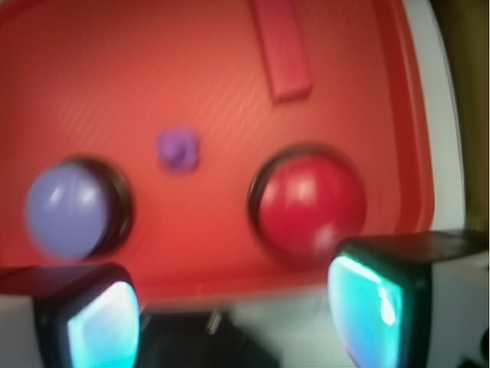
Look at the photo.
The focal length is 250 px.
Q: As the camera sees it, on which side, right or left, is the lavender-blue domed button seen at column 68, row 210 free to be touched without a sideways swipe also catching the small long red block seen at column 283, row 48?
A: left
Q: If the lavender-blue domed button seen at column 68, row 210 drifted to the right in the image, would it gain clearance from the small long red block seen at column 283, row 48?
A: no
